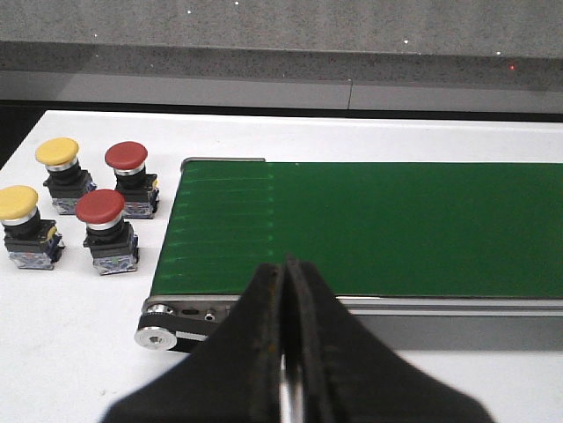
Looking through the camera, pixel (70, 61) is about 55.0 centimeters away.
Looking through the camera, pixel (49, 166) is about 40.3 centimeters away.
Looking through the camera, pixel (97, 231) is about 35.4 centimeters away.
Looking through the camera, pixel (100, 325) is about 35.4 centimeters away.
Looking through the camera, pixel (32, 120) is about 59.8 centimeters away.
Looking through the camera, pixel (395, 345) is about 34.5 centimeters away.
